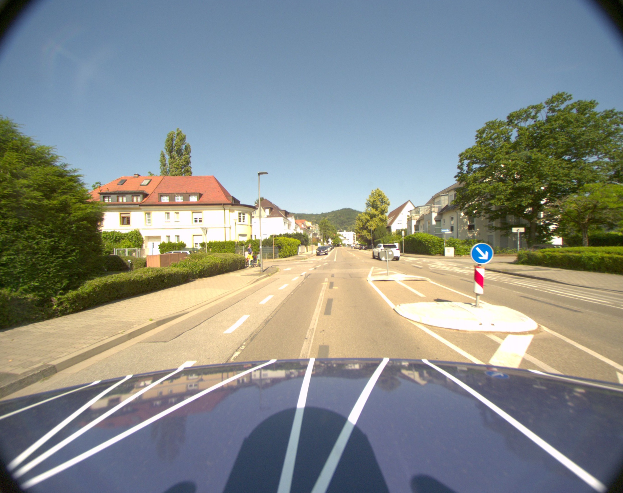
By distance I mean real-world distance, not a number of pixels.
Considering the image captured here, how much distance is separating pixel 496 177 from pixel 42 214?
3154 cm

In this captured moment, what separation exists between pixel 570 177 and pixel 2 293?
3312cm

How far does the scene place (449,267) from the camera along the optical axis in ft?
43.9

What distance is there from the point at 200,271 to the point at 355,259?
42.7ft

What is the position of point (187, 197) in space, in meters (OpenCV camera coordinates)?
(-17.08, -6.92, 29.72)

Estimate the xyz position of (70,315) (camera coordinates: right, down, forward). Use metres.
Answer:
(-5.46, 1.50, 4.93)

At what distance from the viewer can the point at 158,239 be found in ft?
97.9

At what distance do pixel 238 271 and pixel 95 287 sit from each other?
27.3 feet

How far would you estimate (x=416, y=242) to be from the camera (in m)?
30.7

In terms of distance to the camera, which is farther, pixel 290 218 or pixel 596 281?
pixel 290 218

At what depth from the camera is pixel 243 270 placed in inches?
575

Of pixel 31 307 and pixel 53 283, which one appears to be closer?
pixel 31 307

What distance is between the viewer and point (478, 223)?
28981 mm

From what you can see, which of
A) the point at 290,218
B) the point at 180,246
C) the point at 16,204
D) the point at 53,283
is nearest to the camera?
the point at 16,204

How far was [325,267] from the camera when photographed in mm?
14209

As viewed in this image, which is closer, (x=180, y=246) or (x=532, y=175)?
(x=532, y=175)

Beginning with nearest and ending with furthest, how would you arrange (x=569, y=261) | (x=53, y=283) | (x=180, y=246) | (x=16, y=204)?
(x=16, y=204), (x=53, y=283), (x=569, y=261), (x=180, y=246)

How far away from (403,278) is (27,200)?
34.6ft

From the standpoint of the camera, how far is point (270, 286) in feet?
30.8

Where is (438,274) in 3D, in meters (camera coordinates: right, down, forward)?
(6.13, 1.22, 10.68)

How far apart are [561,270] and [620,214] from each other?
591 cm

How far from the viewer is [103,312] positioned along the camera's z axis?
215 inches

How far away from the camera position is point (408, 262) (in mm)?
16295
